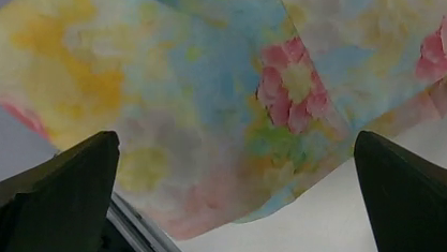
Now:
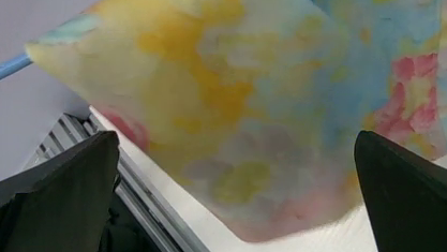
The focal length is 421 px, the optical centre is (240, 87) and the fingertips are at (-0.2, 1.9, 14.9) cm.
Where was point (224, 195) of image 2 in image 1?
[128, 182]
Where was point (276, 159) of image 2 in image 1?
[167, 144]
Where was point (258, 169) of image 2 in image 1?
[154, 156]
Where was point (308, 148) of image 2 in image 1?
[192, 129]
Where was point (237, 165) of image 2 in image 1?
[131, 151]
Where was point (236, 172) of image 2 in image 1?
[132, 158]
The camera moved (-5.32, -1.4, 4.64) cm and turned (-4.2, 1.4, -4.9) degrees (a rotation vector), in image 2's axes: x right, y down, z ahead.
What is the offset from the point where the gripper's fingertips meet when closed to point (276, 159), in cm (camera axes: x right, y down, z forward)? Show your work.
Match in image 1: (167, 144)
Lens distortion: small
Corrected for the turn = (167, 144) rotated by (4.2, -1.4, 4.9) degrees = (154, 106)
Parallax in x = 154 - 276 = -122 px
Pixels from centre = 154 - 240 = -86 px
Depth = (focal length · move right - pixels from centre · move ahead) / parallax = (421 · (-5.32) - (-86) · 4.64) / (-122) = (-2239.72 - (-399.04)) / (-122) = -1840.68 / (-122) = 15.1 cm
Right of the camera = (x - centre x) · depth / focal length = (276 - 240) · 15.1 / 421 = 1.3 cm
Down from the camera = (y - centre y) · depth / focal length = (159 - 87) · 15.1 / 421 = 2.6 cm
Offset = (right, down, depth) - fingertips = (1.3, 2.6, 15.1) - (-0.2, 1.9, 14.9) = (1.5, 0.7, 0.2) cm
Would closing now pinch that exact spot? yes
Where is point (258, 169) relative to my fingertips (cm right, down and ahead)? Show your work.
Match in image 1: (154, 156)
Lens distortion: small
Corrected for the turn = (154, 156) rotated by (4.2, -1.4, 4.9) degrees = (140, 117)
Parallax in x = 140 - 258 = -118 px
Pixels from centre = 140 - 240 = -100 px
Depth = (focal length · move right - pixels from centre · move ahead) / parallax = (421 · (-5.32) - (-100) · 4.64) / (-118) = (-2239.72 - (-464)) / (-118) = -1775.72 / (-118) = 15.0 cm
Right of the camera = (x - centre x) · depth / focal length = (258 - 240) · 15.0 / 421 = 0.6 cm
Down from the camera = (y - centre y) · depth / focal length = (169 - 87) · 15.0 / 421 = 2.9 cm
Offset = (right, down, depth) - fingertips = (0.6, 2.9, 15.0) - (-0.2, 1.9, 14.9) = (0.8, 1.0, 0.1) cm
Would closing now pinch that exact spot? yes
